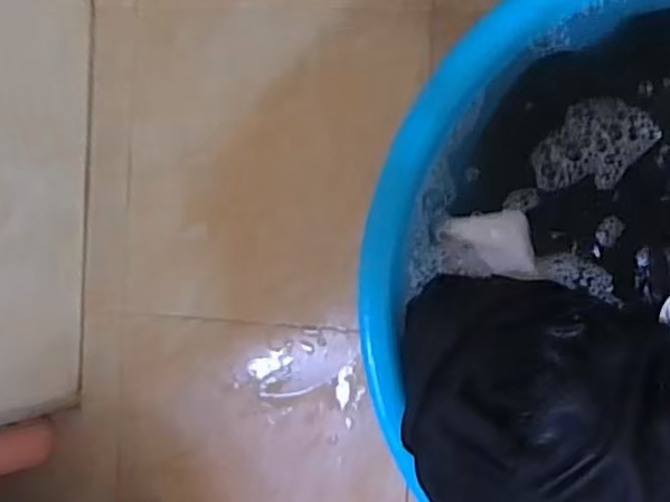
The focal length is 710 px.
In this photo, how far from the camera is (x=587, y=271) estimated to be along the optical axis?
1.540ft

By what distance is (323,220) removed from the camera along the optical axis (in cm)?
70.0

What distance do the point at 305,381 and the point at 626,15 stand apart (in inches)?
17.18

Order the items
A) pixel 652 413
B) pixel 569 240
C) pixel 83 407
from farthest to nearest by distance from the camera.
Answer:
1. pixel 83 407
2. pixel 569 240
3. pixel 652 413

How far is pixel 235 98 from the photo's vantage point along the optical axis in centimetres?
73.1

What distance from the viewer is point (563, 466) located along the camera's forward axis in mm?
414

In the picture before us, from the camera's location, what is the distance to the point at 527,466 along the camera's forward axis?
0.422m

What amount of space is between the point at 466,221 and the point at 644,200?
124mm

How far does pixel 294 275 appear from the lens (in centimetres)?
70.7

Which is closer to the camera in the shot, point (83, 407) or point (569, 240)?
point (569, 240)

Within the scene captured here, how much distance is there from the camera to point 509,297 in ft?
1.508

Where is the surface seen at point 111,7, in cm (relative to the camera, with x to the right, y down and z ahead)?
(-20.9, -23.5, 77.1)

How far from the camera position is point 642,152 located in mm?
459

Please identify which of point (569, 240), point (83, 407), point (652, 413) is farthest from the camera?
point (83, 407)

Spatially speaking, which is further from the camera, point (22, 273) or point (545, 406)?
point (22, 273)

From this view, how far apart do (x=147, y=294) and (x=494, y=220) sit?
1.302 ft

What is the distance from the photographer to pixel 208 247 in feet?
2.409

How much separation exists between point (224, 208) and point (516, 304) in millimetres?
361

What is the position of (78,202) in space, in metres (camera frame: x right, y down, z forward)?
(-0.242, -0.044, 0.767)

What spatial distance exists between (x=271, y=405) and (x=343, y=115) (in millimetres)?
288

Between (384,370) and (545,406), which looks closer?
(545,406)

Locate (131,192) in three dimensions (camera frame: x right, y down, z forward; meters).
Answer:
(-0.193, -0.055, 0.766)

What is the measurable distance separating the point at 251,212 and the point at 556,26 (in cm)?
35.1
